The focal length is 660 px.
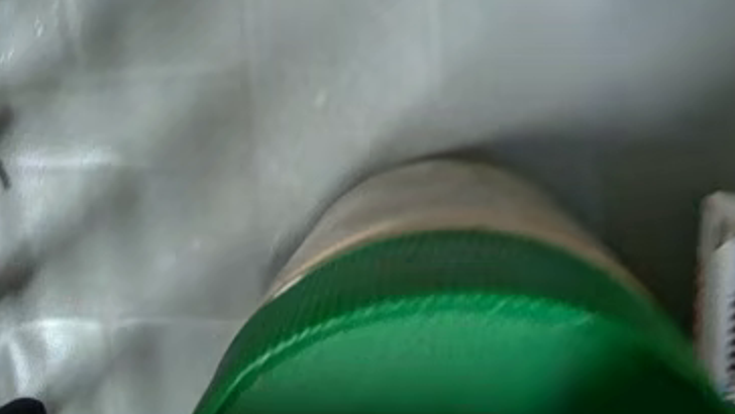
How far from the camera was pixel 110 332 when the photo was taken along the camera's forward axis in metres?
0.15

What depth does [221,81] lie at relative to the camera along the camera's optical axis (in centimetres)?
13.9

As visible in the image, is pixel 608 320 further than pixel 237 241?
No

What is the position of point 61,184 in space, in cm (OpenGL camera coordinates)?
(-6.8, 0.5, -14.6)

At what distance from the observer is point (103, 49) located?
0.14 meters

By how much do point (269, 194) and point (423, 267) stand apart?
0.272 ft

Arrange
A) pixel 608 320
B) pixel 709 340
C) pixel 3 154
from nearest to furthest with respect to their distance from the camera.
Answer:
1. pixel 608 320
2. pixel 709 340
3. pixel 3 154

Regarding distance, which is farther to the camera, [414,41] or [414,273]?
[414,41]

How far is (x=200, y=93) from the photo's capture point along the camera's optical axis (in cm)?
14.0

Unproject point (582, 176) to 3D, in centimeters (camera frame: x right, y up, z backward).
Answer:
(4.5, 0.6, -13.6)

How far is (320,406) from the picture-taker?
0.204 feet

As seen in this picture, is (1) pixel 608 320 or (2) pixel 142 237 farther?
(2) pixel 142 237

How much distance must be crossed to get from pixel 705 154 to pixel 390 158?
64 millimetres

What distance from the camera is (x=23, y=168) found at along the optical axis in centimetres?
14.6

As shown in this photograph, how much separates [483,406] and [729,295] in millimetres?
78

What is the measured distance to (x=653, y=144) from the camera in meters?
0.13

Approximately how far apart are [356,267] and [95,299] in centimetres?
10.4

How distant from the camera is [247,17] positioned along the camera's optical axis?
5.33 inches

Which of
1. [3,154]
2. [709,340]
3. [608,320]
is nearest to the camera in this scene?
[608,320]

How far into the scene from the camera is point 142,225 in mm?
147

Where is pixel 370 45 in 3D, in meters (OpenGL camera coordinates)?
(0.001, 0.033, -0.134)

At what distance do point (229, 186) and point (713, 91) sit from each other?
0.10 metres

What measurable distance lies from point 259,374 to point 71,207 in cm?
10.3
